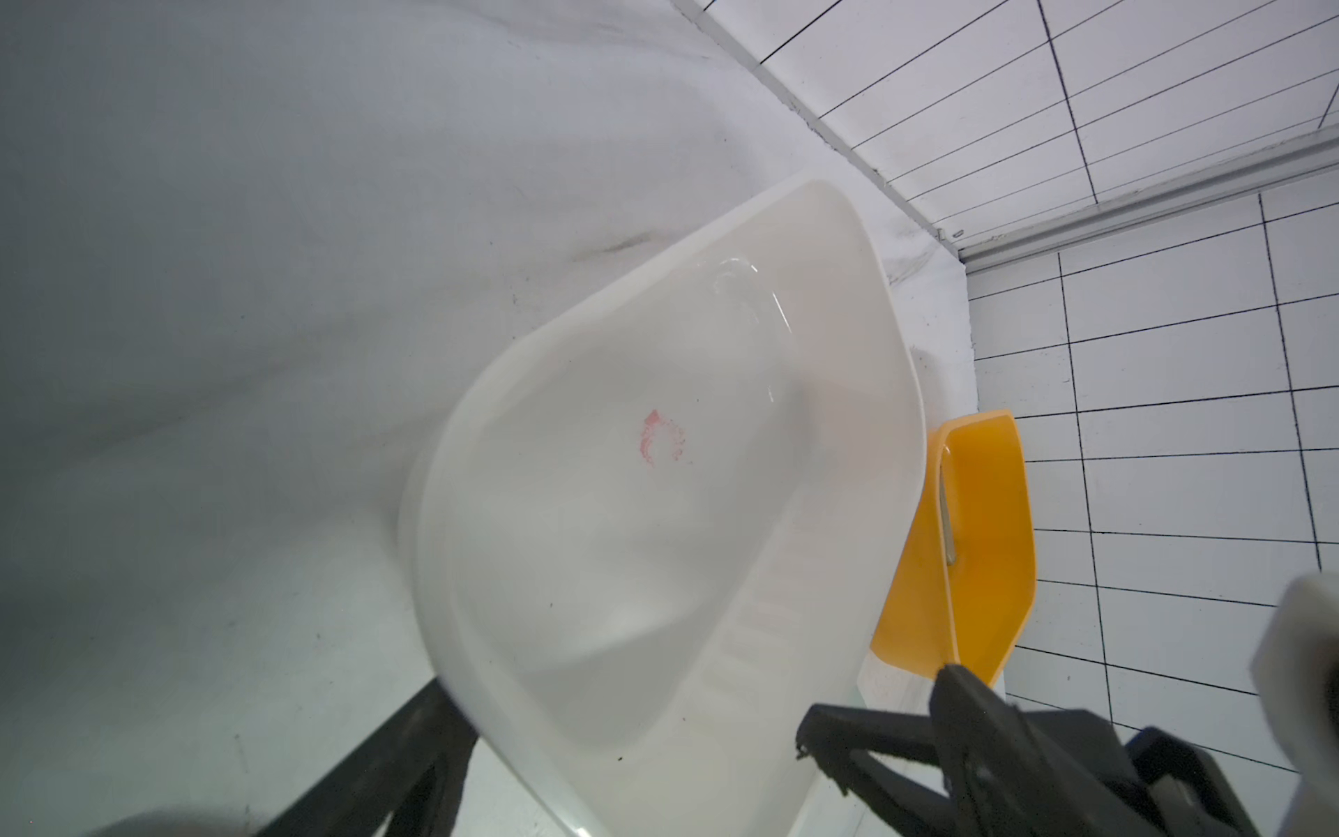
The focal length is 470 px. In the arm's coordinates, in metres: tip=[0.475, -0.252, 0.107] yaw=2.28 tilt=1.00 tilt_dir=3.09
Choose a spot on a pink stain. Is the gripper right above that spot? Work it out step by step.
Pink stain: pixel (657, 425)
Going straight down, the gripper lands at: (508, 625)
Error right in the picture ~ 0.059 m
Error up in the picture ~ 0.067 m
Picture right, in the arm's axes = (cos(yaw), sin(yaw)) = (cos(2.28), sin(2.28)) = (-0.651, 0.759)
Picture up, in the arm's axes = (-sin(yaw), cos(yaw)) = (-0.759, -0.651)
Move = error right * picture right + error up * picture up = 0.059 * (-0.651, 0.759) + 0.067 * (-0.759, -0.651) = (-0.089, 0.001) m
Goal = tip + move = (0.475, -0.252) + (-0.089, 0.001) = (0.386, -0.251) m
Length of the move = sqrt((-0.089)**2 + 0.001**2) = 0.089 m
Lined up (within 0.02 m)? 0.089 >= 0.02, so no
